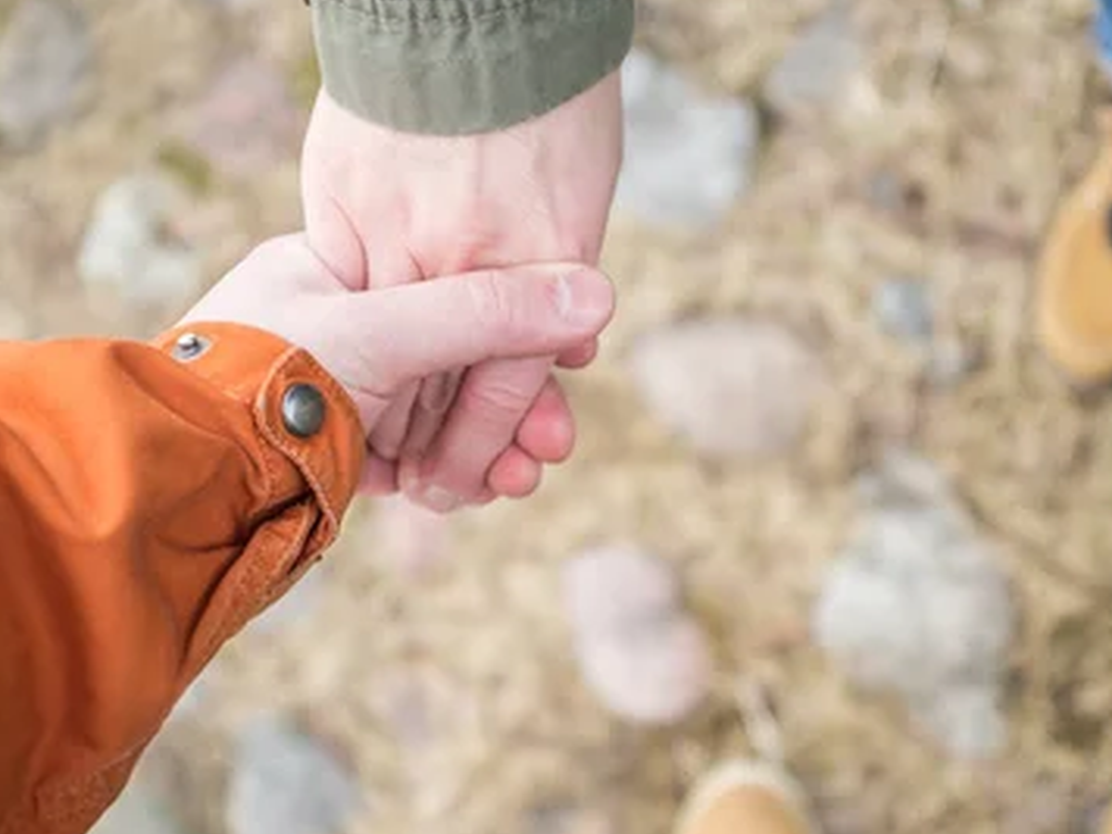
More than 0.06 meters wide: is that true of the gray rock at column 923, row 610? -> yes
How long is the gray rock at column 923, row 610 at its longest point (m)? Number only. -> 0.19
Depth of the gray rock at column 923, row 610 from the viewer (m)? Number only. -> 1.31
